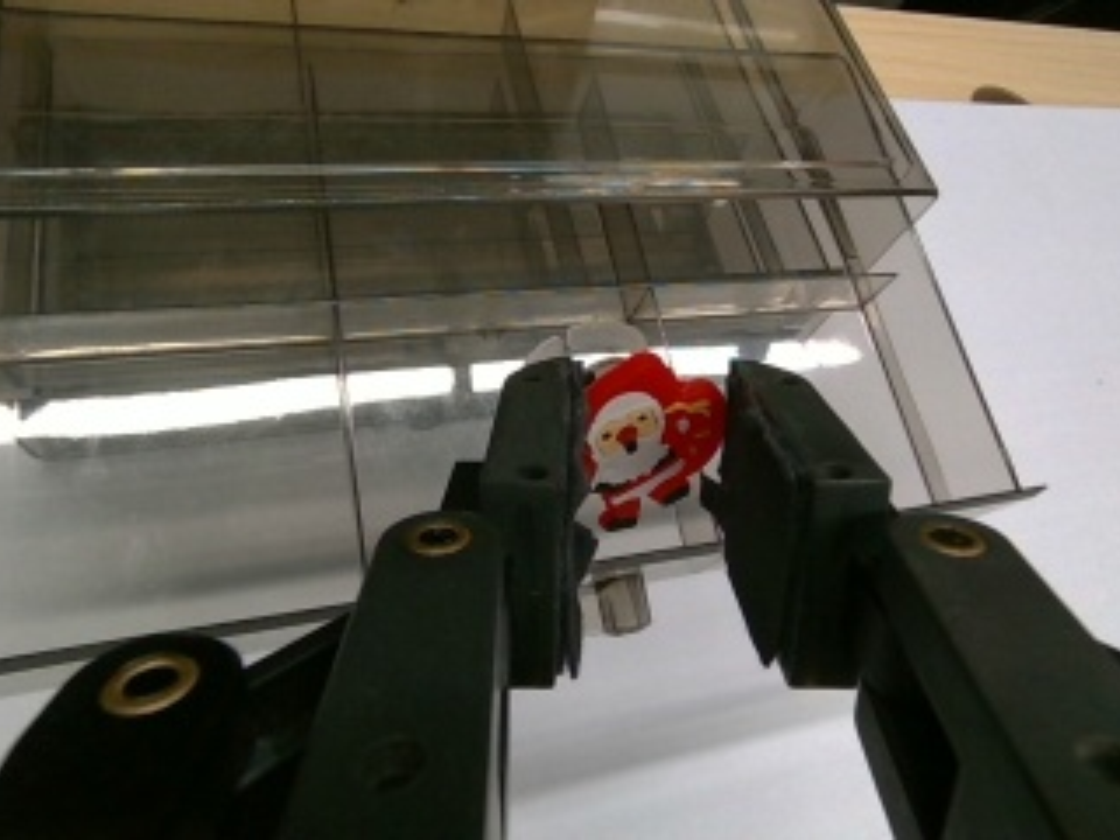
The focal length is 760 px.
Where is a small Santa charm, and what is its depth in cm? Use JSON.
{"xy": [656, 414], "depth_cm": 11.5}
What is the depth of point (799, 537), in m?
0.083
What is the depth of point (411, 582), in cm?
6.8
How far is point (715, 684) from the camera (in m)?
0.231
